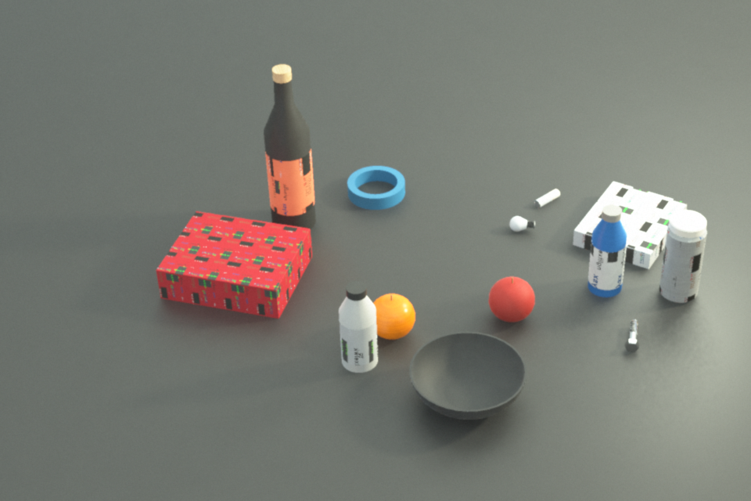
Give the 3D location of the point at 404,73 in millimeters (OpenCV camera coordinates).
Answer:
(58, -359, 2714)

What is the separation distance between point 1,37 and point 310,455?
144.1 cm

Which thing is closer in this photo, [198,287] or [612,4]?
[198,287]

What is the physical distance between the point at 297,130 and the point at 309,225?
0.192m

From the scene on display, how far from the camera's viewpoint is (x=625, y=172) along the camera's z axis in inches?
94.87

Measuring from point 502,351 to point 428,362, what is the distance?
112mm

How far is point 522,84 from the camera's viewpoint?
104.96 inches

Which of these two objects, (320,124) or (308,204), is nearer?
(308,204)

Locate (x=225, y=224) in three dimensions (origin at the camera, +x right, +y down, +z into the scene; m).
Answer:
(-0.248, -0.043, 2.221)

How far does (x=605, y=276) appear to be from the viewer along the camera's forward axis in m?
2.109

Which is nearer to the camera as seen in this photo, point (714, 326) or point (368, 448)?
point (368, 448)

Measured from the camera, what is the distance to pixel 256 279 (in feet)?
6.895

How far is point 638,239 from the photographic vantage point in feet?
7.215

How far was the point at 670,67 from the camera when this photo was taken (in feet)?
8.858

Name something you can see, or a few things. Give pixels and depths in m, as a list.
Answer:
- battery (547,198): 2.332 m

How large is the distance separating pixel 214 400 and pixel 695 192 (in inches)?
37.06

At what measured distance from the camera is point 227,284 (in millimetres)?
2103

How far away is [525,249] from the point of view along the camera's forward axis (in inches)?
88.17
